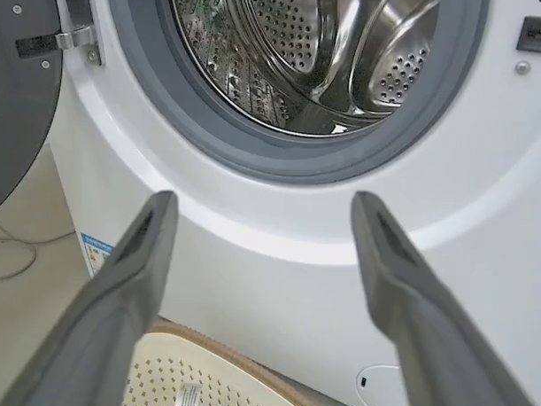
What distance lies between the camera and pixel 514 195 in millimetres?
316

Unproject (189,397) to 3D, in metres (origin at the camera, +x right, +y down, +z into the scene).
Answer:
(-0.084, 0.204, 0.464)

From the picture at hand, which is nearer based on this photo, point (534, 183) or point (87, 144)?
point (534, 183)

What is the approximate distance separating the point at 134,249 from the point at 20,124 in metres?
0.420

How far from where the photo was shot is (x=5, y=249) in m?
0.834

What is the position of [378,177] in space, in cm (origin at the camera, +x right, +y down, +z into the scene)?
(9.3, -2.2, 37.8)

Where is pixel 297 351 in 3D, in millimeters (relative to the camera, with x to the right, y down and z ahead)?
(33, 177, 530)

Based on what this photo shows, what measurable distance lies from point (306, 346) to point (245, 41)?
1.527 ft

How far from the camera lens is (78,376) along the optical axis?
65 millimetres

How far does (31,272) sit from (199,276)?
16.51 inches

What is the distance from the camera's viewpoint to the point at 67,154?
1.795 feet

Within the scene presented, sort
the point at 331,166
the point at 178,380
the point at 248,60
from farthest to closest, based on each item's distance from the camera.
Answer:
1. the point at 248,60
2. the point at 178,380
3. the point at 331,166

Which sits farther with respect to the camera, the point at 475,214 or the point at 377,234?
the point at 475,214

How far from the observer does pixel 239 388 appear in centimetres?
46.4

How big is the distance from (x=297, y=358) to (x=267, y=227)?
0.181 metres

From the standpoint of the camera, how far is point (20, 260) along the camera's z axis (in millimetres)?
807

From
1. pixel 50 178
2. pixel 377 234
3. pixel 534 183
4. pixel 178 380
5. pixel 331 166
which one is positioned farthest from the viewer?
pixel 50 178

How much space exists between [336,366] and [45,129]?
0.415m

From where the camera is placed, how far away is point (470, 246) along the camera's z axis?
0.352 meters

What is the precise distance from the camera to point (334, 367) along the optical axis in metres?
0.514

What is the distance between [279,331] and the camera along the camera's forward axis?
52.8cm

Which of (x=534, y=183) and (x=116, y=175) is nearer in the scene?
(x=534, y=183)

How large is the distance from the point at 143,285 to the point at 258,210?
0.377 meters
